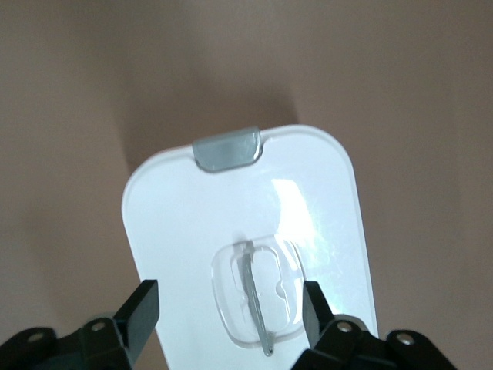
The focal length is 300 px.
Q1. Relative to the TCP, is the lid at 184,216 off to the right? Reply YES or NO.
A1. NO.

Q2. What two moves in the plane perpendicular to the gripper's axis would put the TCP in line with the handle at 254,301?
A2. 1.6 centimeters right, then 7.1 centimeters down.

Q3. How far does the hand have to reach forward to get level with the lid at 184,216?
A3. Approx. 13.5 centimeters.

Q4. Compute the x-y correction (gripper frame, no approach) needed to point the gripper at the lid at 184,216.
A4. 5.4 centimeters left, then 2.3 centimeters up.

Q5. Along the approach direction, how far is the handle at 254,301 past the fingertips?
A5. Approx. 14.8 centimeters.

